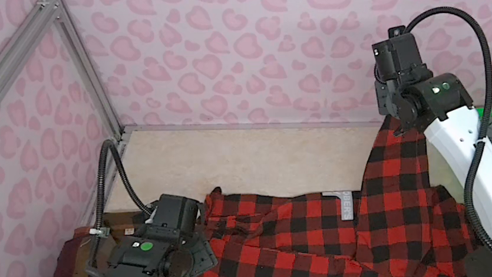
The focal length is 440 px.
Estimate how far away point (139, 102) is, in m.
1.199
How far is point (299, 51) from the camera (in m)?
1.087
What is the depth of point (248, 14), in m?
1.011
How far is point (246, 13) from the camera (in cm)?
100.9
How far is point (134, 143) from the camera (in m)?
1.205
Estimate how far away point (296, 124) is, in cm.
125.4
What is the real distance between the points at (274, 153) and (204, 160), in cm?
18.5
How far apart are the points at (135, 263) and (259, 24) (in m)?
0.665
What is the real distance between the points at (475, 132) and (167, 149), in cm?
84.1
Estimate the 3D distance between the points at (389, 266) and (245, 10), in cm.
64.3
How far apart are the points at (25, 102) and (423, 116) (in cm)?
78.4
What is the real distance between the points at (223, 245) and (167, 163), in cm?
33.4
